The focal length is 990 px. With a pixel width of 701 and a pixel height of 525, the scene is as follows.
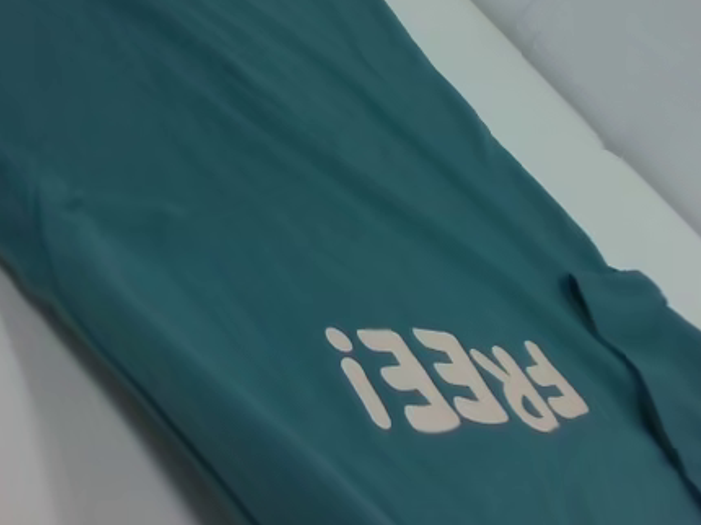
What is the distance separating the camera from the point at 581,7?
3.430ft

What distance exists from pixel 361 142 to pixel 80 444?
0.312 meters

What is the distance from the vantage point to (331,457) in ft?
1.145

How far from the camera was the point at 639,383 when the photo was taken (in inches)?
21.59

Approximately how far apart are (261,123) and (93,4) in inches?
4.05

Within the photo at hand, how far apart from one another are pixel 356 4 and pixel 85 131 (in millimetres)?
386

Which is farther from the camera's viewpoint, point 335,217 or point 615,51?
point 615,51

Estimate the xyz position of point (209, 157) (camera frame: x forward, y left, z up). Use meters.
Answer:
(0.452, 0.065, 0.048)

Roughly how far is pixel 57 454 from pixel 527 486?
0.211 metres

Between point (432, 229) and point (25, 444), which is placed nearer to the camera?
point (25, 444)

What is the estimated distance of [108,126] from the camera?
1.371ft

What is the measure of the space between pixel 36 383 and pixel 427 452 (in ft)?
0.532

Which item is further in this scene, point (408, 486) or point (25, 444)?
point (408, 486)

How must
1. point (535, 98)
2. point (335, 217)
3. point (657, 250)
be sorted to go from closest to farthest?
point (335, 217)
point (657, 250)
point (535, 98)

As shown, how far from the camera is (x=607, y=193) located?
86.3 cm

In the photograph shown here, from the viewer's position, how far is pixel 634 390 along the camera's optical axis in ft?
1.787

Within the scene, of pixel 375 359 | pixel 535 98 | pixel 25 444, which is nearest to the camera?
pixel 25 444

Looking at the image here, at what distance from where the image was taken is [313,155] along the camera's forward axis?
20.20 inches

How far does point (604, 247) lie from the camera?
741mm

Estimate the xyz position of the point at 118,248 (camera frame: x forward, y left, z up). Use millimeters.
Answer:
(353, 83, 5)

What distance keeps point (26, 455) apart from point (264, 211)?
0.198 meters

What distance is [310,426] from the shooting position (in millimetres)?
354

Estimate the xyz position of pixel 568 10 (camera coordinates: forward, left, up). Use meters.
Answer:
(1.055, -0.229, 0.267)
